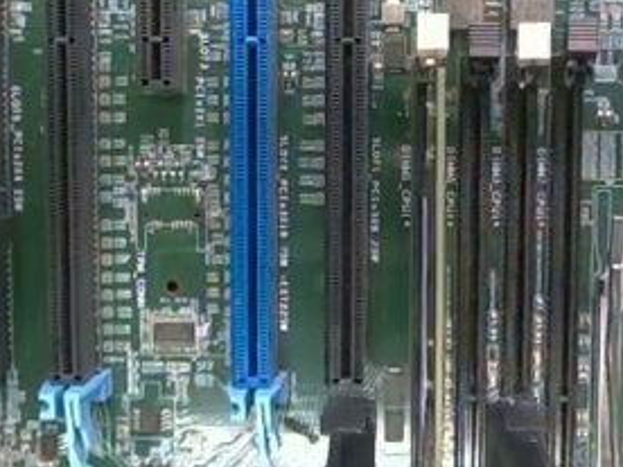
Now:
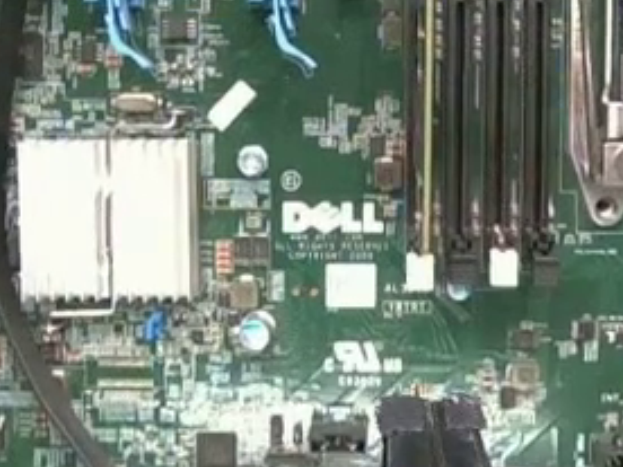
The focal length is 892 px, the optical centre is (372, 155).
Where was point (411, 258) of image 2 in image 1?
out of view
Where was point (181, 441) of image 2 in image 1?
out of view
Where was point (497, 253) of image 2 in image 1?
out of view
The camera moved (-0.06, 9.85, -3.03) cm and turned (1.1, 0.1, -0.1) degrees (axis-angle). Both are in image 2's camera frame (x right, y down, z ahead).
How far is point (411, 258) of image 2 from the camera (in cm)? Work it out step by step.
In image 1: out of view, so can't triangulate
Estimated depth ≈ 22.2 cm
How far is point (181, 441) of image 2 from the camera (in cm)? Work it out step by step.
In image 1: out of view, so can't triangulate
Estimated depth ≈ 23.7 cm
